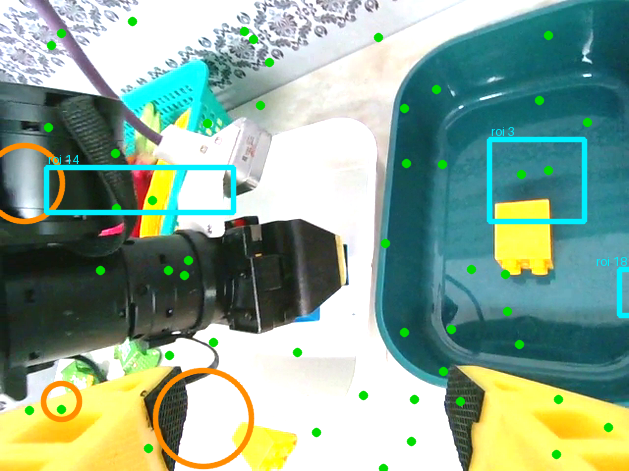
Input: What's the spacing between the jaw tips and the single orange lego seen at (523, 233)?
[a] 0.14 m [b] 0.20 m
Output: [b]
